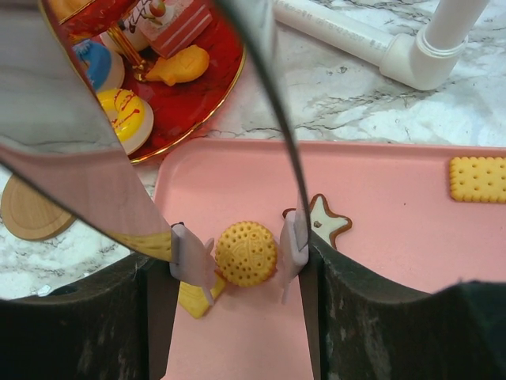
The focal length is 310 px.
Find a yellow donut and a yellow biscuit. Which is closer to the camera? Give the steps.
Yellow donut: at (129, 114), depth ≈ 26.2 cm
Yellow biscuit: at (477, 177), depth ≈ 22.1 cm
Comparison: 22.1 < 26.2
Closer: yellow biscuit
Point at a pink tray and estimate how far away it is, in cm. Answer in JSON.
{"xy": [425, 241], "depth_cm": 22.0}
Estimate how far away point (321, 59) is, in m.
0.287
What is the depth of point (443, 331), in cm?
4.2
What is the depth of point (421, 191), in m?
0.231
